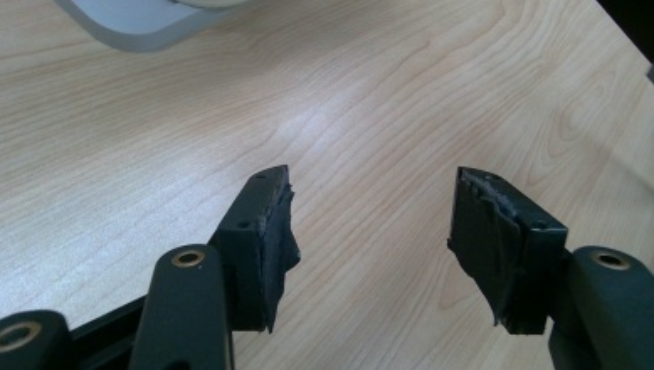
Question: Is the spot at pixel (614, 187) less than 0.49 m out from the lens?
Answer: Yes

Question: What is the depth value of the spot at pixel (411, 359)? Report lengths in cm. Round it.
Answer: Approx. 18 cm

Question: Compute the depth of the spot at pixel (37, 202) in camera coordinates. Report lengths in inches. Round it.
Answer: Approx. 6 in

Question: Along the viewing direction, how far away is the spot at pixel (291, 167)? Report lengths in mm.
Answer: Approx. 190 mm

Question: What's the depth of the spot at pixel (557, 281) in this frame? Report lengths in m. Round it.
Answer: Approx. 0.07 m

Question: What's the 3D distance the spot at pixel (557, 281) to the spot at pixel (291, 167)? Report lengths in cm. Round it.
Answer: Approx. 14 cm

